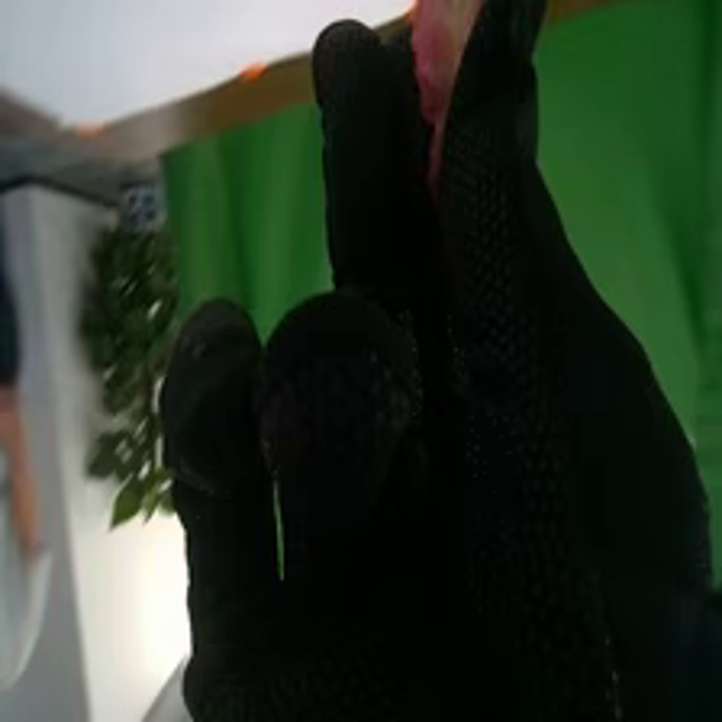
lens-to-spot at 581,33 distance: 0.98 m
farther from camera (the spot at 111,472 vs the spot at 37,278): The spot at 111,472
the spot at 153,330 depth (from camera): 2.76 m
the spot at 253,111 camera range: 0.35 m
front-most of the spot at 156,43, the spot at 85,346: The spot at 156,43
